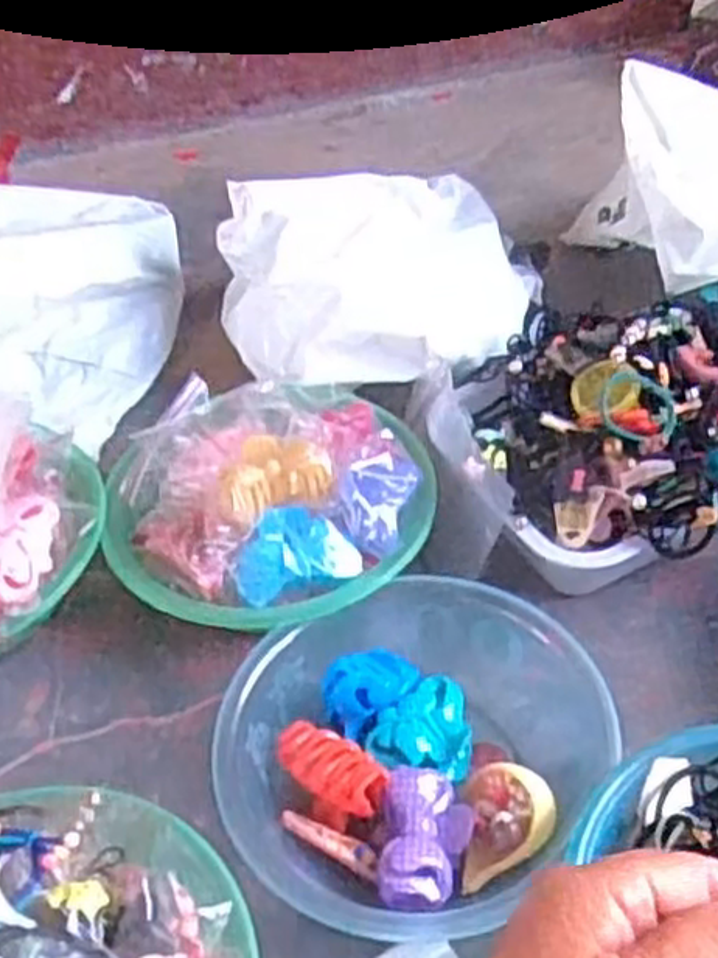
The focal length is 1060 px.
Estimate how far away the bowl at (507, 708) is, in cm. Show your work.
Edge pixels: (210, 757), (622, 757)
True size ≈ 26.1 cm
Size in pixels = 622 - 210 = 412 px
Distance from the camera = focal length · true size / size in pixels = 1060 · 26.1 / 412 = 67.2 cm
